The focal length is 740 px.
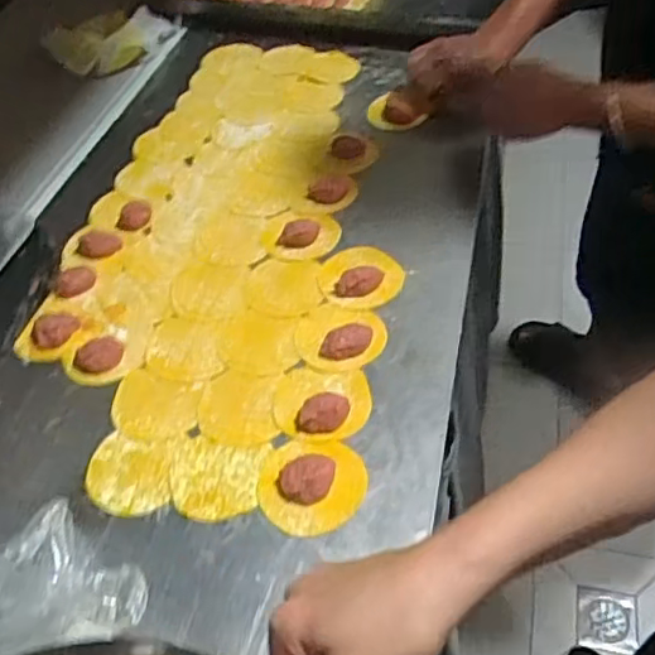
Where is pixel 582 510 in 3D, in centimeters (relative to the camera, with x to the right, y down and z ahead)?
(11.9, 8.4, 34.8)

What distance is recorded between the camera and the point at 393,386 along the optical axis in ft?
2.132

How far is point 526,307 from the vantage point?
5.721 feet

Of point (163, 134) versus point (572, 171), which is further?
point (572, 171)

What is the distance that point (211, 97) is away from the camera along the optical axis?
943mm

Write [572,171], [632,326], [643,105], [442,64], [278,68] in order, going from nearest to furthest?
1. [643,105]
2. [442,64]
3. [278,68]
4. [632,326]
5. [572,171]

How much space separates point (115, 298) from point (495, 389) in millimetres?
927

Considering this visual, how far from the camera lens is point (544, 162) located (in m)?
1.510

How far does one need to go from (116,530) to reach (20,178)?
64.8 cm

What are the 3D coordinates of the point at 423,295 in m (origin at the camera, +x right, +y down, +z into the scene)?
(0.093, -0.031, 0.713)

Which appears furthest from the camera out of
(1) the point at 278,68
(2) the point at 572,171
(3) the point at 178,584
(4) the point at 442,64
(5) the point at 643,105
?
(2) the point at 572,171

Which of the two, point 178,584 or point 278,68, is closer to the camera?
point 178,584

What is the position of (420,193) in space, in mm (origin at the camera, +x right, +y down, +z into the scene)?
(105, -151, 824)

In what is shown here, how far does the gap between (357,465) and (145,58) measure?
0.713m

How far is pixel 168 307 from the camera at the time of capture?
0.724 meters

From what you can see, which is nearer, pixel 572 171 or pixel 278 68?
pixel 278 68

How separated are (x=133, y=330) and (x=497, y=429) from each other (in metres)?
0.902

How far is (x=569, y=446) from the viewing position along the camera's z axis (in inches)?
14.69

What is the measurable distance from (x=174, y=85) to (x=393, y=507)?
0.661 meters

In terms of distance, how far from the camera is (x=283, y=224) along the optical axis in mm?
791

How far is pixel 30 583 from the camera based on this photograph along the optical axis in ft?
1.682

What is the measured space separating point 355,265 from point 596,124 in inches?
11.90

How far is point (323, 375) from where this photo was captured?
659 mm
